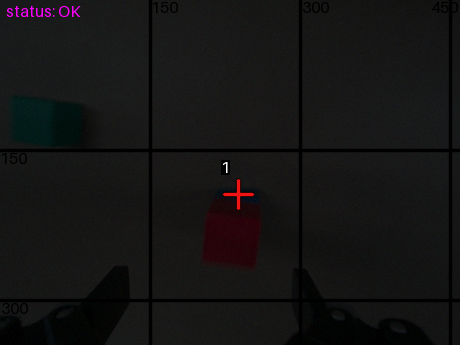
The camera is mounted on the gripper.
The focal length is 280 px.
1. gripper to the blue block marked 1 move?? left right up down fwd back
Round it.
The fingertips need to go 2 cm right, 2 cm up and 16 cm forward.
